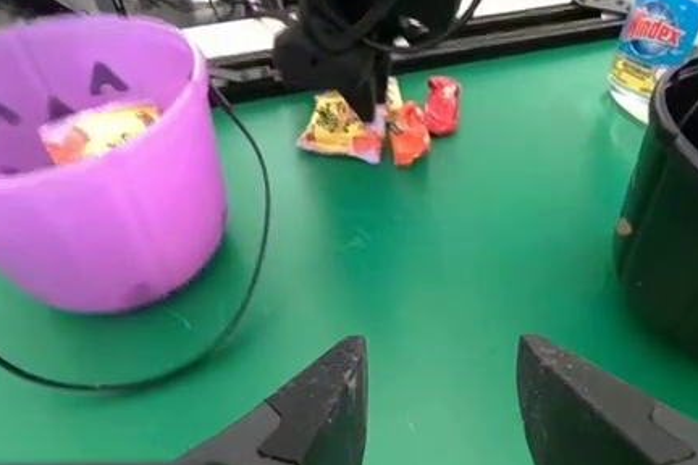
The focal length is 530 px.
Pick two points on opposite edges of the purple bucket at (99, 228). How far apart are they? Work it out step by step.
True size ≈ 19.0 cm
Edge pixels: (28, 26), (71, 310)
Size in the image = √((71 − 28)² + (310 − 26)²) = 287 px
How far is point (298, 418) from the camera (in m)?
0.068
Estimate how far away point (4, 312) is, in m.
0.356
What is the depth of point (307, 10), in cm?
34.5
